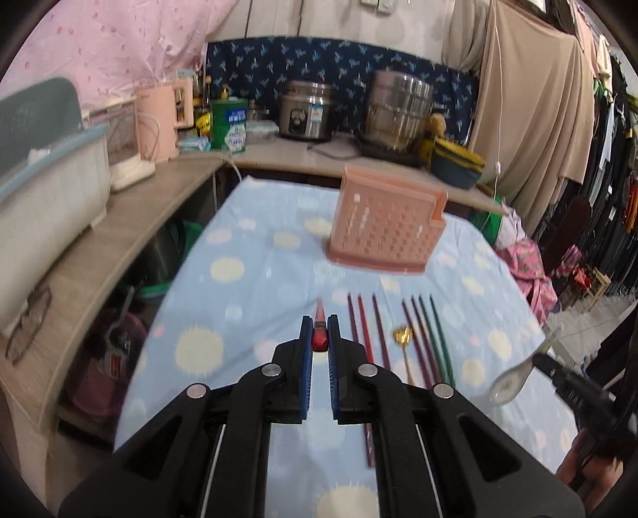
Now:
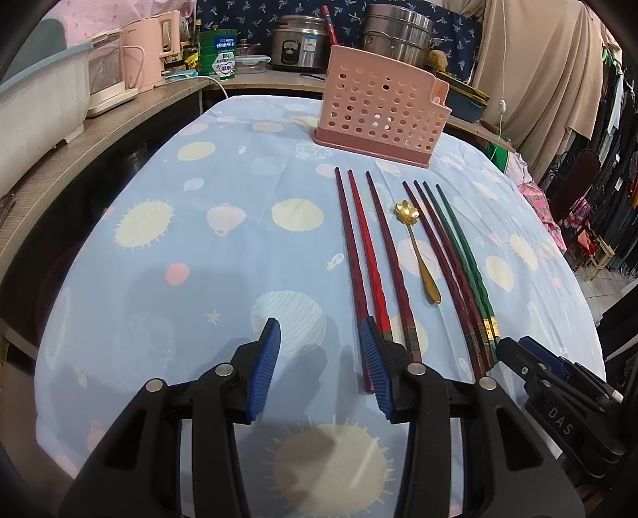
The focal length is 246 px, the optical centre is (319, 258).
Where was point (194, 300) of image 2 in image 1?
hidden
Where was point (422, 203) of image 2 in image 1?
[416, 322]
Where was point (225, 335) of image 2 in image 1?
[282, 441]
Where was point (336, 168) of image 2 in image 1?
[348, 294]
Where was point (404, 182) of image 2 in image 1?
[402, 301]
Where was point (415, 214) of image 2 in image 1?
[409, 338]
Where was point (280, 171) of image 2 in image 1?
[303, 301]
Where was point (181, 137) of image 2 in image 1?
[208, 244]
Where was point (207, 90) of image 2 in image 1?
[220, 165]
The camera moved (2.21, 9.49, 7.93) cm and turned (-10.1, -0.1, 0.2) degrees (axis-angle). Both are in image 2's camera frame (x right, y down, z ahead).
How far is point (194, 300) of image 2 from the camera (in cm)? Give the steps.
In image 1: hidden, so can't triangulate
Depth ≈ 14.7 cm
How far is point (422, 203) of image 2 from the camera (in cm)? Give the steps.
In image 1: (416, 322)
Lens distortion: too large to triangulate
Depth ≈ 26.2 cm
